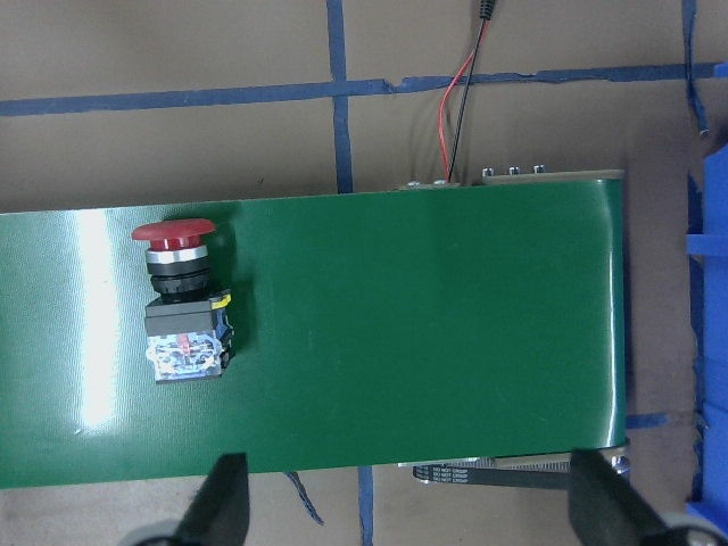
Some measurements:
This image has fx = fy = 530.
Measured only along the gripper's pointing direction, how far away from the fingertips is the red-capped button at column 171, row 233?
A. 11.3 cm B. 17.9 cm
A
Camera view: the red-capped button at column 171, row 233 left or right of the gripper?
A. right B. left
B
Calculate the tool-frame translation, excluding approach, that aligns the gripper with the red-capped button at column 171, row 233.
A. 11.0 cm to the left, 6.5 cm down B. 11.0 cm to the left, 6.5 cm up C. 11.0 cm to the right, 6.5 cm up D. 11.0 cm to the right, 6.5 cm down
B
